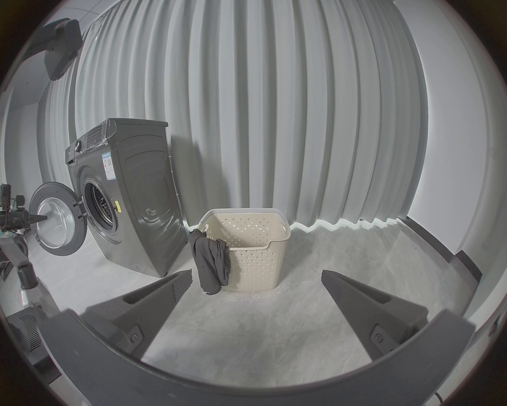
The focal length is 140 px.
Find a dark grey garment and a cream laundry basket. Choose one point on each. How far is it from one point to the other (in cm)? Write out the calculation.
Dark grey garment: at (210, 254), depth ~ 46.6 cm
Cream laundry basket: at (256, 236), depth ~ 75.8 cm
Difference across the image ~ 17.1 cm
Depth difference = 75.8 - 46.6 = 29.2 cm
Straight-line distance = sqrt(difference across the image**2 + depth difference**2) = sqrt(17.1**2 + 29.2**2) = 33.8 cm
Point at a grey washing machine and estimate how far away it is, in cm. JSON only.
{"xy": [136, 229], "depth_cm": 49.5}
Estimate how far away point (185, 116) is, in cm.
81.2
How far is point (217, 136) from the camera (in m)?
0.89
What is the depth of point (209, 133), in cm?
84.7
